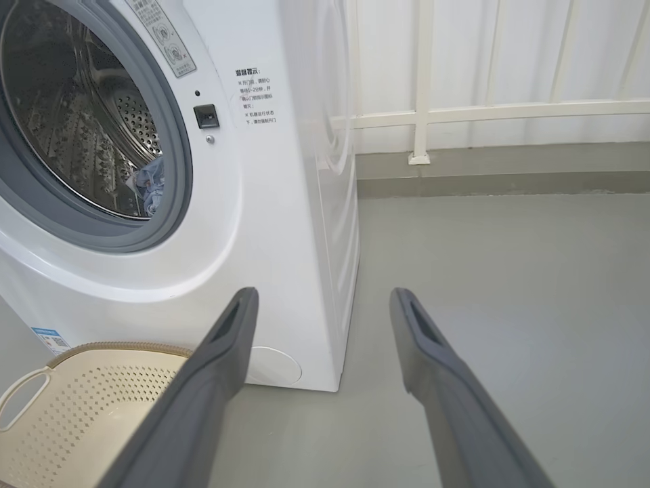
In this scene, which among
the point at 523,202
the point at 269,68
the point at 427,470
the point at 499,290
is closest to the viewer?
the point at 269,68

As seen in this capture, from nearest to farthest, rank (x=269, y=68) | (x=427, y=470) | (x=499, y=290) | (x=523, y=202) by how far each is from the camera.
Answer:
(x=269, y=68), (x=427, y=470), (x=499, y=290), (x=523, y=202)

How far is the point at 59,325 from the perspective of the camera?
0.556 m

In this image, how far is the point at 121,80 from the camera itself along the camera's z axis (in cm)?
62.2

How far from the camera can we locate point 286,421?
20.73 inches

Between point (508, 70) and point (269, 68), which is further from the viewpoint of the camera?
point (508, 70)

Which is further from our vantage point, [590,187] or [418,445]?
[590,187]

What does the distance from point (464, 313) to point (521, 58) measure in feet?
2.564

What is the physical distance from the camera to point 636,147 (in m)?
1.081

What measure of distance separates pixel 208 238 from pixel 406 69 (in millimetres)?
860

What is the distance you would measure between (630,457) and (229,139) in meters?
0.633

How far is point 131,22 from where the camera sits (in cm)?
28.2

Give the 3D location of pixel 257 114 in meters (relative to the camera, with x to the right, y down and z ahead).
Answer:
(-0.060, -0.116, 0.297)

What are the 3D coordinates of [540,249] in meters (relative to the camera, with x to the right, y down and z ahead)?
(0.527, 0.014, 0.827)

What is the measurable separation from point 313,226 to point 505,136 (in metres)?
1.054

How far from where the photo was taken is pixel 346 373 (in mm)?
587

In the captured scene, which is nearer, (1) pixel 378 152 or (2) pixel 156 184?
(2) pixel 156 184

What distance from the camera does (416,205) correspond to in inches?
43.27

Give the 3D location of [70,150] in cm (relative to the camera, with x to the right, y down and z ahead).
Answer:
(-44.6, -16.4, 55.9)

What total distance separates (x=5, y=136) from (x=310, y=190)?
17.10 inches

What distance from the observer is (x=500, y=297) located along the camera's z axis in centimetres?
70.5

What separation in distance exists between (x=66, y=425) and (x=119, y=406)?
0.081 m

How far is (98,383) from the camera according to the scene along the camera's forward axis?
21.56 inches
